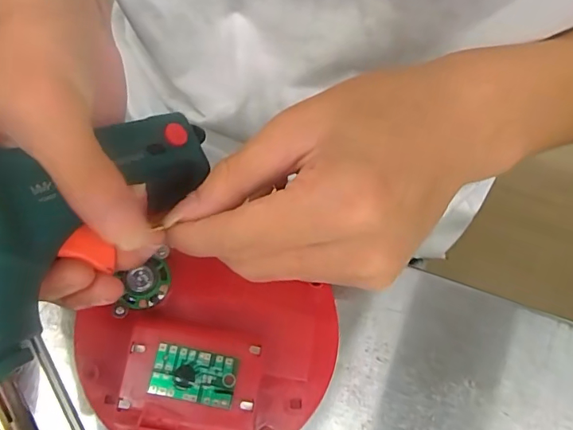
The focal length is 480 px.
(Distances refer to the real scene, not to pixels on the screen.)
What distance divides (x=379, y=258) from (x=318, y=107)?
6.2 cm

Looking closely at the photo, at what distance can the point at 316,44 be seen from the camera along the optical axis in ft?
0.976

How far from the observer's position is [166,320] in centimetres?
21.7

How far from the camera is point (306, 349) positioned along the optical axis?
0.231 meters

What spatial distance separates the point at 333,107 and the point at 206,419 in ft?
0.450

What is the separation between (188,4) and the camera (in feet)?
0.930

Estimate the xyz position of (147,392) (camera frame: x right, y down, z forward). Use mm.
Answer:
(-59, 76, 200)

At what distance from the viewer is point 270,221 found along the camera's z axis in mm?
162

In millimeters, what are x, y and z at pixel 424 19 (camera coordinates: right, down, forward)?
(72, -104, 267)

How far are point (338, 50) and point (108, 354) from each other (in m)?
0.215

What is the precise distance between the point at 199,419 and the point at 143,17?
21.8cm

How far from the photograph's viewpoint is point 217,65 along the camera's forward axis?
12.27 inches

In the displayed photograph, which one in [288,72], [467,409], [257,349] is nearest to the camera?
[257,349]

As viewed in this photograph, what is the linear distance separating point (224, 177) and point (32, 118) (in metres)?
0.073

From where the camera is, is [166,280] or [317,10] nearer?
[166,280]

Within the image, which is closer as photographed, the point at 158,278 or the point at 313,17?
the point at 158,278

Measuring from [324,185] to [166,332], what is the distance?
0.352 feet

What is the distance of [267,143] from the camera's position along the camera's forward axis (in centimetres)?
18.9

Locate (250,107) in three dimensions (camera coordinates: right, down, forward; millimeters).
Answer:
(-24, -68, 307)

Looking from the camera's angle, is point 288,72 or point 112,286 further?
point 288,72

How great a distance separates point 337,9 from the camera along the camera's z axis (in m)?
0.279

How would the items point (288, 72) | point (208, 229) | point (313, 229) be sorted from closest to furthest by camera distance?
point (313, 229) < point (208, 229) < point (288, 72)

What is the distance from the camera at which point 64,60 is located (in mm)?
178
